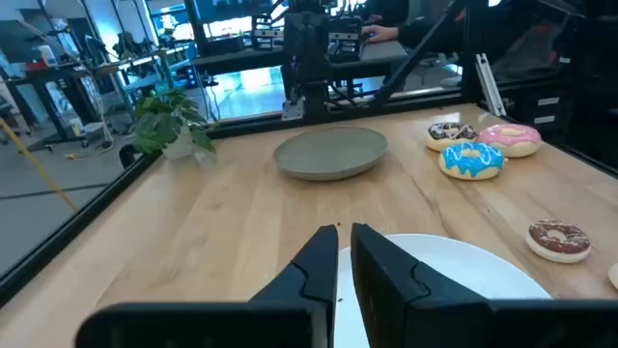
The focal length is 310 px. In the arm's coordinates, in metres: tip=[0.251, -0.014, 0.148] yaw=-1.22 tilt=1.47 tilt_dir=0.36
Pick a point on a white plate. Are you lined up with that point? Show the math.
White plate: at (460, 260)
Going straight down, the gripper lands: below the image
Gap right in the image ≈ 0.106 m
Gap up in the image ≈ 0.132 m
Image right, in the arm's axes = (cos(yaw), sin(yaw)) = (cos(-1.22), sin(-1.22)) = (0.344, -0.939)
Image up, in the arm's axes = (-sin(yaw), cos(yaw)) = (0.939, 0.344)
Move = gap right * image right + gap up * image up = 0.106 * (0.344, -0.939) + 0.132 * (0.939, 0.344) = (0.160, -0.054) m
Target = tip + move = (0.251, -0.014) + (0.160, -0.054) = (0.411, -0.068) m
Length of the move = sqrt(0.160^2 + (-0.054)^2) = 0.169 m
Lined up (within 0.02 m)? 0.169 >= 0.02, so no
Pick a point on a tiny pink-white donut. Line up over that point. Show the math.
Tiny pink-white donut: at (516, 138)
Going straight down, the gripper lands: below the image
Gap right in the image ≈ 0.268 m
Gap up in the image ≈ 0.333 m
Image right, in the arm's axes = (cos(yaw), sin(yaw)) = (cos(-1.22), sin(-1.22)) = (0.344, -0.939)
Image up, in the arm's axes = (-sin(yaw), cos(yaw)) = (0.939, 0.344)
Move = gap right * image right + gap up * image up = 0.268 * (0.344, -0.939) + 0.333 * (0.939, 0.344) = (0.405, -0.137) m
Target = tip + move = (0.251, -0.014) + (0.405, -0.137) = (0.656, -0.151) m
Length of the move = sqrt(0.405^2 + (-0.137)^2) = 0.428 m
Lined up before moving (within 0.02 m)? 0.428 >= 0.02, so no
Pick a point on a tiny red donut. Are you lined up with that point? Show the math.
Tiny red donut: at (556, 240)
Going straight down, the gripper lands: below the image
Gap right in the image ≈ 0.194 m
Gap up in the image ≈ 0.137 m
Image right, in the arm's axes = (cos(yaw), sin(yaw)) = (cos(-1.22), sin(-1.22)) = (0.344, -0.939)
Image up, in the arm's axes = (-sin(yaw), cos(yaw)) = (0.939, 0.344)
Move = gap right * image right + gap up * image up = 0.194 * (0.344, -0.939) + 0.137 * (0.939, 0.344) = (0.195, -0.135) m
Target = tip + move = (0.251, -0.014) + (0.195, -0.135) = (0.446, -0.149) m
Length of the move = sqrt(0.195^2 + (-0.135)^2) = 0.237 m
Lined up (within 0.02 m)? 0.237 >= 0.02, so no
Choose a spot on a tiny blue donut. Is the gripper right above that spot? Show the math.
Tiny blue donut: at (479, 159)
Going straight down, the gripper lands: below the image
Gap right in the image ≈ 0.197 m
Gap up in the image ≈ 0.292 m
Image right, in the arm's axes = (cos(yaw), sin(yaw)) = (cos(-1.22), sin(-1.22)) = (0.344, -0.939)
Image up, in the arm's axes = (-sin(yaw), cos(yaw)) = (0.939, 0.344)
Move = gap right * image right + gap up * image up = 0.197 * (0.344, -0.939) + 0.292 * (0.939, 0.344) = (0.342, -0.085) m
Target = tip + move = (0.251, -0.014) + (0.342, -0.085) = (0.593, -0.099) m
Length of the move = sqrt(0.342^2 + (-0.085)^2) = 0.352 m
Lined up (within 0.02 m)? 0.352 >= 0.02, so no
